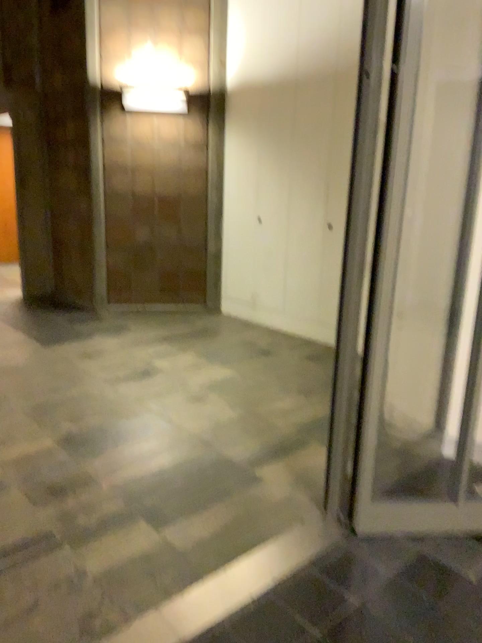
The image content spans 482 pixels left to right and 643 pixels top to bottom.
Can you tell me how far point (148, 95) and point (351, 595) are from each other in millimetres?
4374

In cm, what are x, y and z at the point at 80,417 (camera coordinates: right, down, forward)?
(-92, 59, 306)

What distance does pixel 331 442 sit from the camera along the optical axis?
217 centimetres

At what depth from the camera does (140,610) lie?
5.54ft

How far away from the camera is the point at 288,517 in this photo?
2.20m

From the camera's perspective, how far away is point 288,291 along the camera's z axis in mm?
4961

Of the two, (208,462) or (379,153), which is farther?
(208,462)

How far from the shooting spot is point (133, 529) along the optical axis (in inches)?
82.0

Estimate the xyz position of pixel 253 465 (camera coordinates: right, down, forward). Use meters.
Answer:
(0.07, 0.73, 2.61)

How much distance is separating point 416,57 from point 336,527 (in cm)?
221

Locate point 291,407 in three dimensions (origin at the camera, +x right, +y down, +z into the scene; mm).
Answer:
(318, 574, 3316)

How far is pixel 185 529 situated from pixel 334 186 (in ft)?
10.2

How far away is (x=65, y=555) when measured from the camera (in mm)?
1925

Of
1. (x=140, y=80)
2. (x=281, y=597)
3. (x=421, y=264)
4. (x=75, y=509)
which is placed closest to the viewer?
(x=281, y=597)

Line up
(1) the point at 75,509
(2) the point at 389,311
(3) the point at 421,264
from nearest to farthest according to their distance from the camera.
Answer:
(2) the point at 389,311 < (1) the point at 75,509 < (3) the point at 421,264

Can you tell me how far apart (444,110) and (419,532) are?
1.90 metres

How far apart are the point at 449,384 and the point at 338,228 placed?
2520 millimetres

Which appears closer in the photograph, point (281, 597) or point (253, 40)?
point (281, 597)

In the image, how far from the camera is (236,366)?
400 centimetres

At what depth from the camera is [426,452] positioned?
263 cm

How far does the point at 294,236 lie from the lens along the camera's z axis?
189 inches

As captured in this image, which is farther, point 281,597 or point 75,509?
point 75,509

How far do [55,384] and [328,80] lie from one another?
10.2 ft
